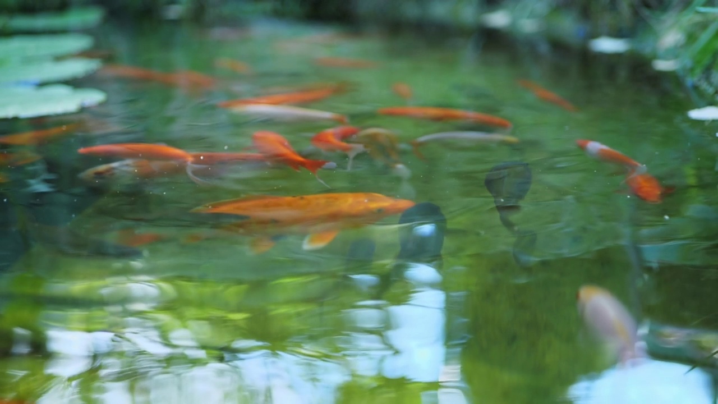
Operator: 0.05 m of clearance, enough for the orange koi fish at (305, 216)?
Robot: no
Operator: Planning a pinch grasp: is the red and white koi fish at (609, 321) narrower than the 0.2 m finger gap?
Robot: yes
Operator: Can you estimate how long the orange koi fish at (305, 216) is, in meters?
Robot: 0.46
